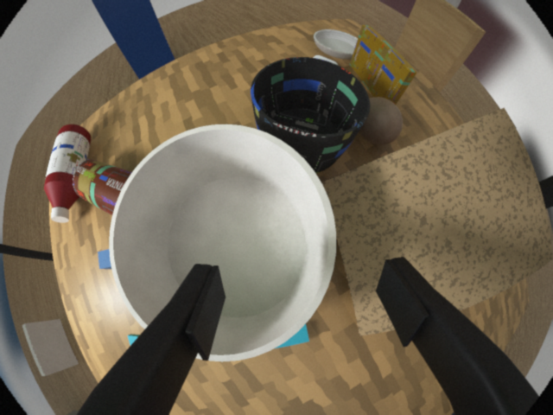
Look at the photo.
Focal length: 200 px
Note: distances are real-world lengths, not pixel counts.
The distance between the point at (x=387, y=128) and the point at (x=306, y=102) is 0.101 m.
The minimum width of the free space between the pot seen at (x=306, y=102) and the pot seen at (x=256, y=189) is 0.014 m.
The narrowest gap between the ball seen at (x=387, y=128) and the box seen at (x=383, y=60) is 0.024 m.
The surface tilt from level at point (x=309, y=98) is 84°.
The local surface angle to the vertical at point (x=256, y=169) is 1°.
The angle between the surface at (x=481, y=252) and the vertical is 57°.
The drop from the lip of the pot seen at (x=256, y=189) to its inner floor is 0.080 m.
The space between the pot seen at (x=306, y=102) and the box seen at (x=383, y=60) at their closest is 0.081 m.
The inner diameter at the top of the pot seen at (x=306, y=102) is 0.098 m.
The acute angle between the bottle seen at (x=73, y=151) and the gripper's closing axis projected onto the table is 77°.
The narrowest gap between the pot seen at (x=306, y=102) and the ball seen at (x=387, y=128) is 0.011 m.
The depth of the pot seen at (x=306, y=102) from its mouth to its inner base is 0.074 m.
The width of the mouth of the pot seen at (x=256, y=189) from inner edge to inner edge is 0.143 m.
